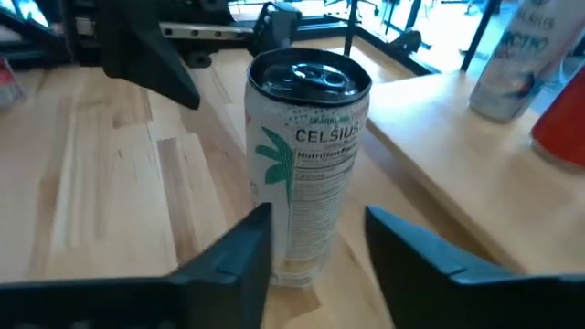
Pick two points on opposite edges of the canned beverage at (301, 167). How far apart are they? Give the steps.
True size ≈ 4.5 cm
Opposite edges: (247, 160), (349, 174)
Apparent size = sqrt((349 - 247)^2 + (174 - 160)^2) = 103 px
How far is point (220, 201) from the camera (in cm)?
27.1
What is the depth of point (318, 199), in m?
0.13
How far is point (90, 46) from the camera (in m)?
0.19
